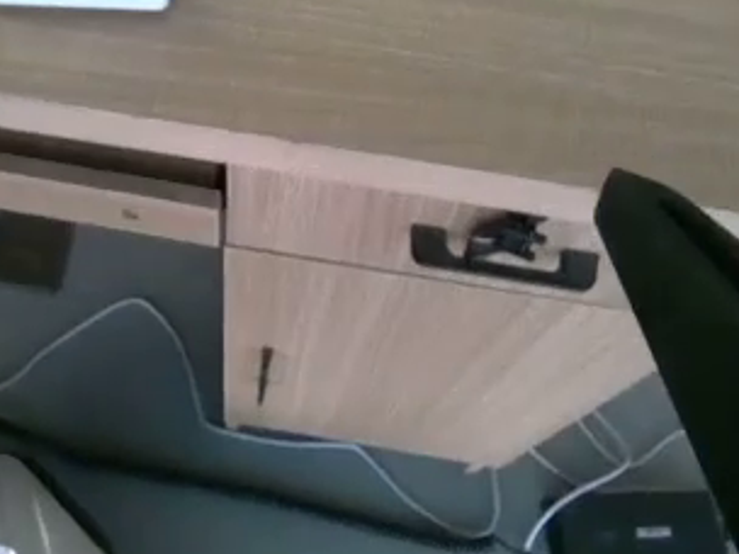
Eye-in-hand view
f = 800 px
So which is further, the point at <275, 307> or the point at <130, 387>?
The point at <130, 387>, I'd say.
From the viewpoint of this shot, is the point at <448, 351> under 10 inches away? Write 1 for yes and 0 for no.
0
Which is nearer in depth, the point at <416, 533> or the point at <677, 304>?
Pretty sure it's the point at <677, 304>.
